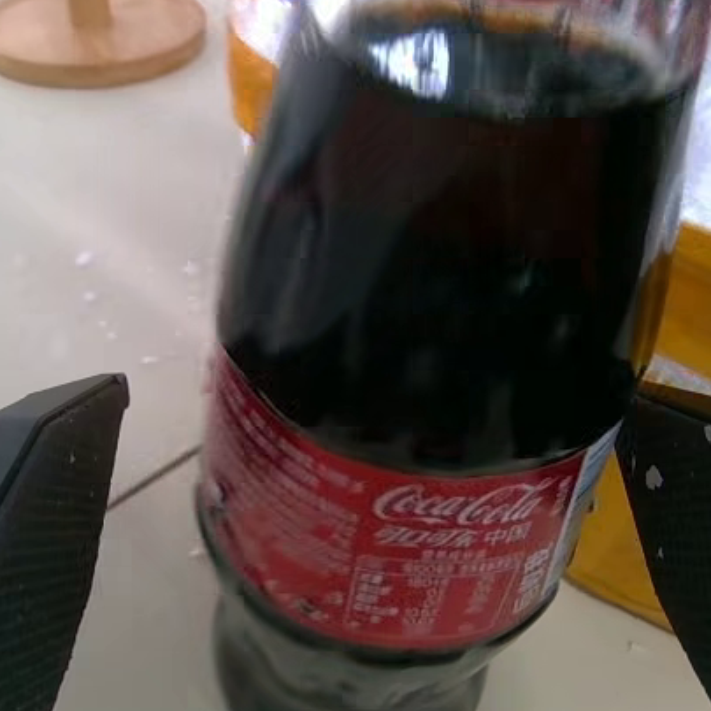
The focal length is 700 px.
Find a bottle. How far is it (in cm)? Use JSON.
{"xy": [373, 464], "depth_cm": 7.4}
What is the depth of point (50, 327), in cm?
22.6
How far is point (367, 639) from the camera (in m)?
0.091
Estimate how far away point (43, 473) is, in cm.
7.3
